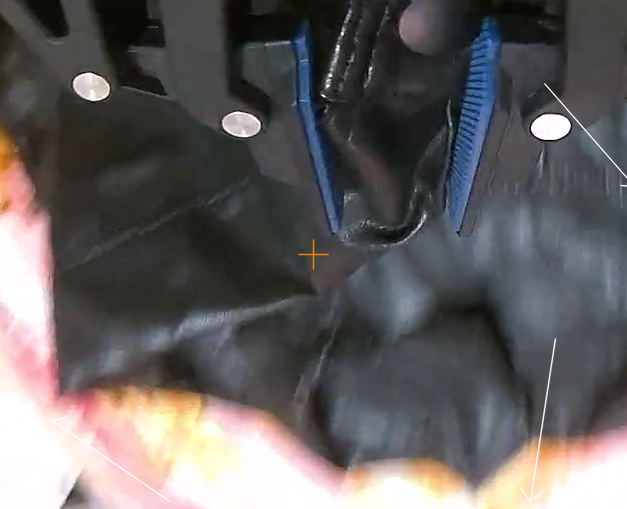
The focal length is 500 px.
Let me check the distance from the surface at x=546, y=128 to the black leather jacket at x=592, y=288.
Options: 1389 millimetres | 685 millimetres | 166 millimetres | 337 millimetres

166 millimetres

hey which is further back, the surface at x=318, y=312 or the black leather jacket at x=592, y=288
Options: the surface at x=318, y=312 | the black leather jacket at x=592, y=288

the surface at x=318, y=312

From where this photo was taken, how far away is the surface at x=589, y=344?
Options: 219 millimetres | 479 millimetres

219 millimetres

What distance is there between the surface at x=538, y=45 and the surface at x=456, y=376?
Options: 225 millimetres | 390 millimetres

225 millimetres

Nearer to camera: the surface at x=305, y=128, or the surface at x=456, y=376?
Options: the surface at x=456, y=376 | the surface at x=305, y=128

the surface at x=305, y=128

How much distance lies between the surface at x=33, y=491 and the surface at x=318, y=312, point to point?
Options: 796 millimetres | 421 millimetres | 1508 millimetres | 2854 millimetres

1508 millimetres

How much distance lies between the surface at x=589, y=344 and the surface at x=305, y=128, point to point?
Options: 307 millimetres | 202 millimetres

202 millimetres

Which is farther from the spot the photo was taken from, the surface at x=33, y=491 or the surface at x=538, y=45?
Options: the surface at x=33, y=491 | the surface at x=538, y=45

the surface at x=33, y=491

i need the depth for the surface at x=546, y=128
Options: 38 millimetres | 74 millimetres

74 millimetres

